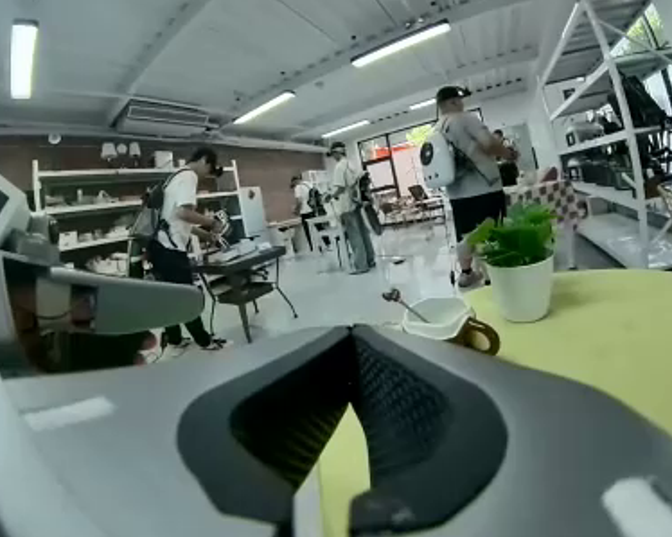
Can you tell how far pixel (532, 311) is from the camera, in feet?
Approx. 1.1 feet
From the camera's point of view, is pixel (164, 149) more than 5 feet away?
Yes
Which one's nearer, pixel (367, 78) or pixel (410, 4)?
Pixel (410, 4)
How far does the camera sit from pixel (369, 110), in feet?
Approx. 13.2 feet
